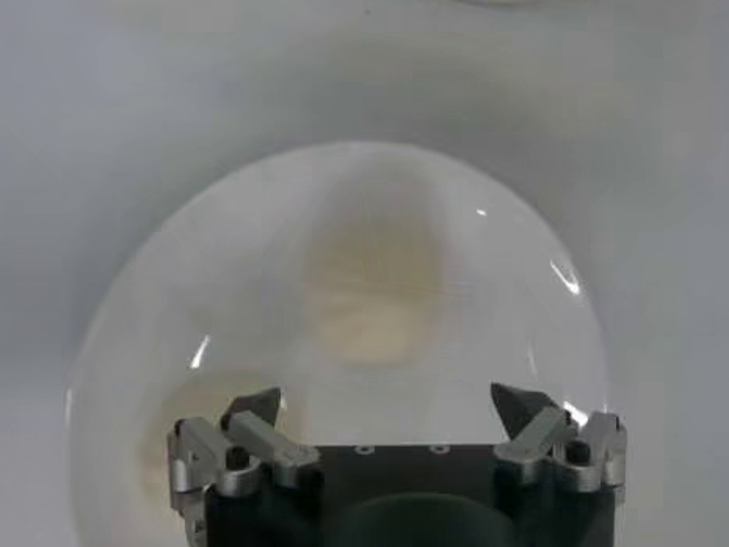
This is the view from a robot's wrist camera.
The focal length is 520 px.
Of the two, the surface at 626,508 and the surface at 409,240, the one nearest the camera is the surface at 409,240.
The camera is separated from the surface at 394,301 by 308 millimeters.
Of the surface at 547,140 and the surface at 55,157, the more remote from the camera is the surface at 547,140.
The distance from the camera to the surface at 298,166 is 273 millimeters.
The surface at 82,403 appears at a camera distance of 251 millimeters.
